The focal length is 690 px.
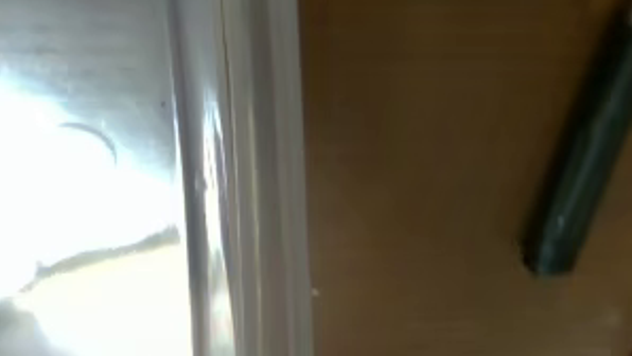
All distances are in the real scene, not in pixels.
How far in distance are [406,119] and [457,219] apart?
41mm

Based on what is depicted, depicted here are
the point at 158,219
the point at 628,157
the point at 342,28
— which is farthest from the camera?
the point at 628,157

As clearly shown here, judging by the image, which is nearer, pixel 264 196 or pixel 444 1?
pixel 444 1

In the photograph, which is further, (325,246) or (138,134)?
(325,246)

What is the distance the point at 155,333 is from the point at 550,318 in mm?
138

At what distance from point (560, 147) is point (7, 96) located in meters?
0.15

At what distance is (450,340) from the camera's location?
244mm

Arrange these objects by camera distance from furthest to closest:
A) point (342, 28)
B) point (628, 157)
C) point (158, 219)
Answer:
point (628, 157) > point (158, 219) > point (342, 28)

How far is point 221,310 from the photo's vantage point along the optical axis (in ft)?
0.72

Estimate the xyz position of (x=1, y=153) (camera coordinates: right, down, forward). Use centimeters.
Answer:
(-8.2, -0.6, 17.3)

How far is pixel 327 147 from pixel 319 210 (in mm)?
21

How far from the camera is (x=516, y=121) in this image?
0.20 m

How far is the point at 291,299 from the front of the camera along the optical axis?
0.724ft

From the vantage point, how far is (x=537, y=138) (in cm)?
20.7

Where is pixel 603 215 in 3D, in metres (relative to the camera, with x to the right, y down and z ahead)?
(0.092, 0.012, 0.228)

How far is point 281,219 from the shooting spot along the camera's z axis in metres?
0.20

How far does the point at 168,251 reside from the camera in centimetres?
20.3

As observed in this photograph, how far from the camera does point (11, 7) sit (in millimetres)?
156

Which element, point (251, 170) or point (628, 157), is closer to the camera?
point (251, 170)

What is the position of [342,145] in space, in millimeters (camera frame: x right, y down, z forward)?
(7, -9, 194)

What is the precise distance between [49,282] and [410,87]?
0.392 ft

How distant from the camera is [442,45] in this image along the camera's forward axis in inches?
7.27

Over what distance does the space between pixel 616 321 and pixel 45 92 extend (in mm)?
211
